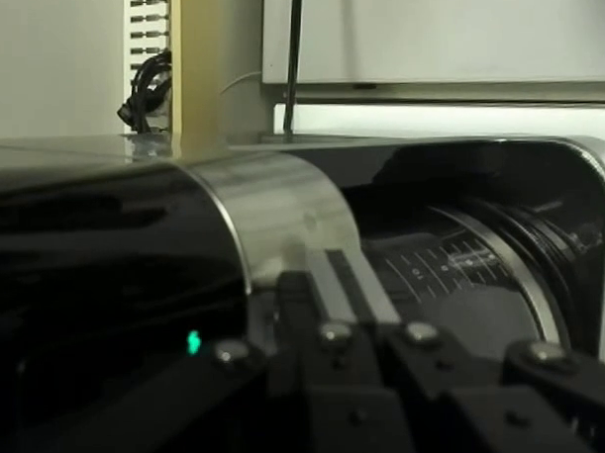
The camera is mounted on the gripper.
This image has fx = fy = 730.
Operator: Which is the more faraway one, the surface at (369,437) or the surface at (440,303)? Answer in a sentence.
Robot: That's the surface at (440,303).
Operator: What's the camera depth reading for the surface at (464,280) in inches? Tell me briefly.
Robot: About 12.6 inches.
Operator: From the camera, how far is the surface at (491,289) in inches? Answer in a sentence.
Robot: The camera is 12.8 inches from the surface at (491,289).
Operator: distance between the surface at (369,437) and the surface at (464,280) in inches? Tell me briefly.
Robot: About 9.0 inches apart.
